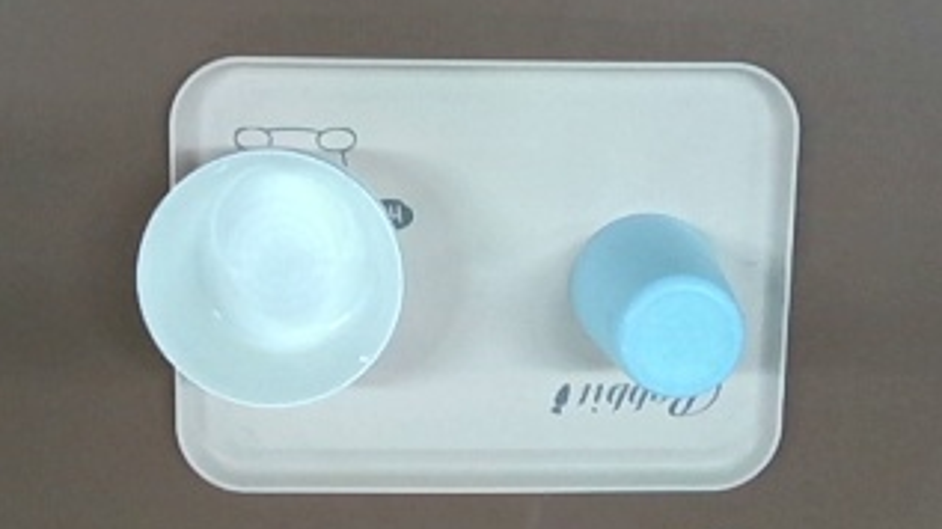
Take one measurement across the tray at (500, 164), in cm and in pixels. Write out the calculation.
True span ~ 22.0 cm
Opposite edges: (479, 491), (485, 63)
Span in pixels = sqrt((485 - 479)**2 + (491 - 63)**2) = 428 px
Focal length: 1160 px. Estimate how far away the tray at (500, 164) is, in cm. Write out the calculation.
Depth = focal length * true span / span in pixels = 1160 * 22.0 / 428 = 59.6 cm
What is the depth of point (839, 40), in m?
0.566
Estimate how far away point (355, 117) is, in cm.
56.3
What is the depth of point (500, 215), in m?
0.572
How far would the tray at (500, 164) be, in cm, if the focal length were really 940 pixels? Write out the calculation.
Depth = focal length * true span / span in pixels = 940 * 22.0 / 428 = 48.3 cm
